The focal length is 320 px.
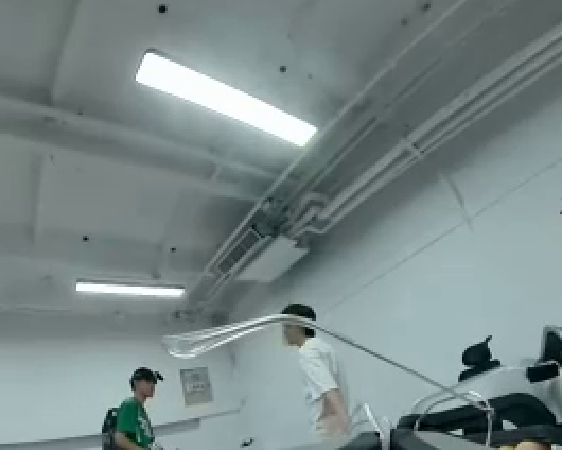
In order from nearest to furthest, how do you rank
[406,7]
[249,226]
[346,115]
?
[406,7]
[346,115]
[249,226]

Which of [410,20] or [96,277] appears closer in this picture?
[410,20]

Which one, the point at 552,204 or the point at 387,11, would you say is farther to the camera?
the point at 387,11

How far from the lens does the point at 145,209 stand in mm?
3612

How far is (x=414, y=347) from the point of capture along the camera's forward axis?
8.864 ft

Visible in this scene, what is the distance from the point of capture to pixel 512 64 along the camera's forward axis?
6.392 ft

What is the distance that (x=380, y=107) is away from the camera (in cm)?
298.4

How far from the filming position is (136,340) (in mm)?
4414

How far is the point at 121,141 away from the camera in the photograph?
296.7 cm

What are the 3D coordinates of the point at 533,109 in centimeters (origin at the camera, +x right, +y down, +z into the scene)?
(215.2, -115.0, 226.0)

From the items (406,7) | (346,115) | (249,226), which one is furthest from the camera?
(249,226)

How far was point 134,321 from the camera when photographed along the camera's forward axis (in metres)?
4.561

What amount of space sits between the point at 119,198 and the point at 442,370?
11.862 feet

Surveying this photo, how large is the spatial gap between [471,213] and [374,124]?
1253 millimetres

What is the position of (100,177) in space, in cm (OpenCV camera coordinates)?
(-175.3, -48.6, 314.5)

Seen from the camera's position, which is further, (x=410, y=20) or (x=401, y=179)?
(x=401, y=179)

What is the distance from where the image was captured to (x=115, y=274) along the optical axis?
160.89 inches

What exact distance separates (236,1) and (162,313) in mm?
4179

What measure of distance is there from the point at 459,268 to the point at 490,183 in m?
0.841

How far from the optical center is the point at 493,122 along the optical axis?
2558 mm

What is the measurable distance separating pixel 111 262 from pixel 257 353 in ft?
7.745

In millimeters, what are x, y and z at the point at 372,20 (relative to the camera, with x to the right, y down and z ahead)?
(667, -1765, 2488)

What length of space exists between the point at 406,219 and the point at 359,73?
150.9cm
